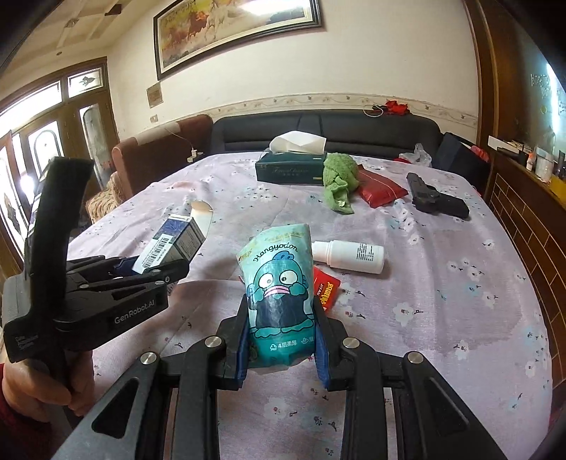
Q1. Looking at this photo, is the green cloth at (340, 184) farther from the camera than the blue-and-white box at (173, 248)?
A1. Yes.

Q2. Of the spot at pixel (120, 173) and the tissue box at (292, 170), which lies nearer to the camera?
A2. The tissue box at (292, 170).

Q3. Give me the depth of the spot at pixel (109, 303). No need to be exact.
A3. 91 mm.

Q4. The red carton at (327, 294) or the teal tissue pack at (278, 283), which one's closer?
A4. The teal tissue pack.

Q5. Could you estimate how far the white bottle at (350, 256) is from the camera? No need to be exact.
A5. 212 mm.

Q6. Next, the distance between the floral tablecloth at (442, 269) and the white bottle at (350, 256). No need to be exact.
A6. 126 mm.

Q7. checking depth order, the floral tablecloth at (442, 269) or the spot at pixel (144, 169) nearer the camera?
A7. The floral tablecloth at (442, 269).

Q8. Report the depth value at the spot at pixel (114, 150). No need to be exact.
A8. 1149 mm.

